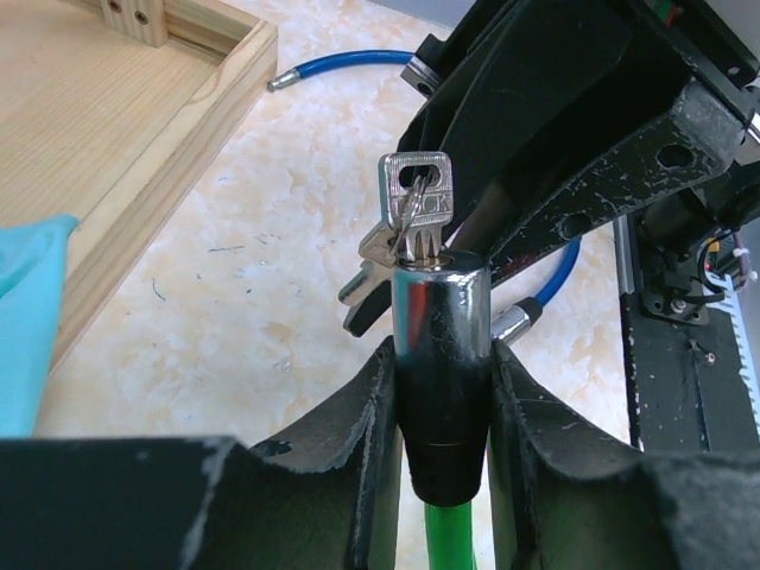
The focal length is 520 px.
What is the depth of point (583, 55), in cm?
10.9
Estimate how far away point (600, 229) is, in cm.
50.5
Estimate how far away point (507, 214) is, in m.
0.15
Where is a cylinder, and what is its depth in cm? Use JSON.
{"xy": [438, 287], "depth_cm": 10.1}
